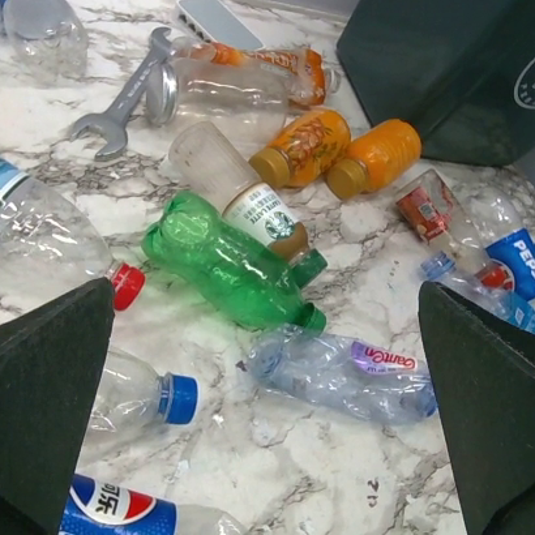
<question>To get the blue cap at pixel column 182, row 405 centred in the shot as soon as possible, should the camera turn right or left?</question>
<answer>left</answer>
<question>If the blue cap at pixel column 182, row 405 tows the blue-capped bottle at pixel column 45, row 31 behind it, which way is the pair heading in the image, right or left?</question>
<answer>right</answer>
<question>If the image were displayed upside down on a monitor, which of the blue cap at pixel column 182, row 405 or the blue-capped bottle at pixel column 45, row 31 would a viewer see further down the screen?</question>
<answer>the blue-capped bottle</answer>
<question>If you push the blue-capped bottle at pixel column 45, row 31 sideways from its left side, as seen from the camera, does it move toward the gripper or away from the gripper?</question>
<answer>toward the gripper</answer>
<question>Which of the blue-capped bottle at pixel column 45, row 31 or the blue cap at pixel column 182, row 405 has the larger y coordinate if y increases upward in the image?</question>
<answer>the blue-capped bottle</answer>
